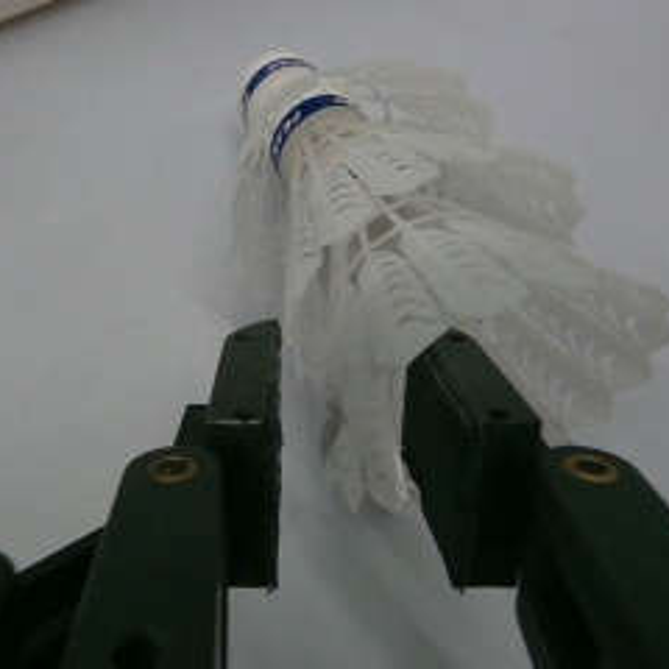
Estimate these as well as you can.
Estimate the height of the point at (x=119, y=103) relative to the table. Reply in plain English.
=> Relative to the table, the height of the point at (x=119, y=103) is 0.0 cm.
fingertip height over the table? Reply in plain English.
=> The tool tip's height over the table is 2.5 cm.
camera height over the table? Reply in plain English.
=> The lens's height over the table is 12.4 cm.
